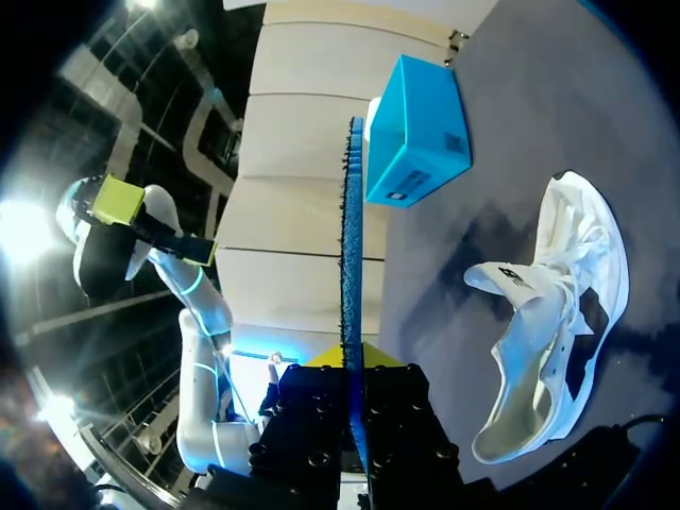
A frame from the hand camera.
Q1. Which one's nearer, pixel (504,307) or pixel (464,114)?
A1. The closer one is pixel (504,307).

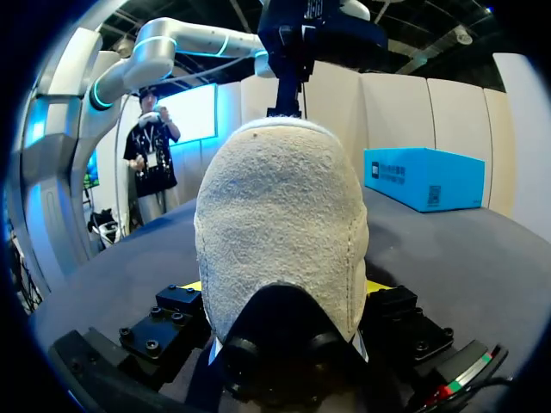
Q2. Which one's nearer, pixel (233,227) or pixel (170,227)?
A2. The closer one is pixel (233,227).

